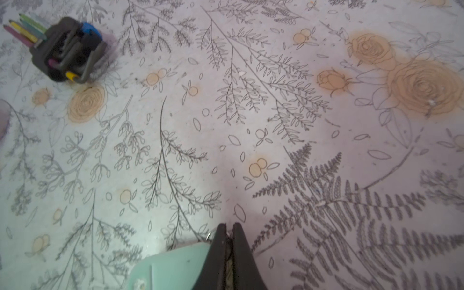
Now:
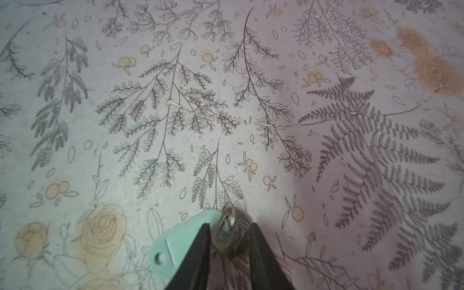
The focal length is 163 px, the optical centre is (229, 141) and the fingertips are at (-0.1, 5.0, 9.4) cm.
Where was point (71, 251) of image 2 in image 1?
out of view
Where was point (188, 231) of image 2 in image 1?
out of view
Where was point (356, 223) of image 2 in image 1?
out of view
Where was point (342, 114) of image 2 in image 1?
[307, 212]
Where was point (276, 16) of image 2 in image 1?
[193, 97]
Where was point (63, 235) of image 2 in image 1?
out of view
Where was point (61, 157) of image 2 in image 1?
out of view
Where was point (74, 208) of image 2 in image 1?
out of view
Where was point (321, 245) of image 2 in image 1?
out of view
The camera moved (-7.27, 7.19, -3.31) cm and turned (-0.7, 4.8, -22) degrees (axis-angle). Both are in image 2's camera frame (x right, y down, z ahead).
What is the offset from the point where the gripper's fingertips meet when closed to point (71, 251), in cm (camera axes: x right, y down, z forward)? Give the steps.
Same point in image 1: out of view, so can't triangulate
Depth by eye ≈ 9.5 cm
Right of the camera ≈ -9.3 cm
Down from the camera ≈ 6.1 cm
From the fingertips = (right, down, depth) - fingertips = (-9.3, 6.1, 9.5) - (-0.1, 5.0, 9.4) = (-9.2, 1.1, 0.1) cm
If I closed now, would that point be between the fingertips? no
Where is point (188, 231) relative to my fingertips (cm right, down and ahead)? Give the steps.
Same point in image 1: out of view, so can't triangulate
Depth by eye ≈ 10.0 cm
Right of the camera ≈ -2.5 cm
Down from the camera ≈ 5.2 cm
From the fingertips = (right, down, depth) - fingertips = (-2.5, 5.2, 10.0) - (-0.1, 5.0, 9.4) = (-2.4, 0.2, 0.6) cm
If I closed now, would that point be between the fingertips? maybe
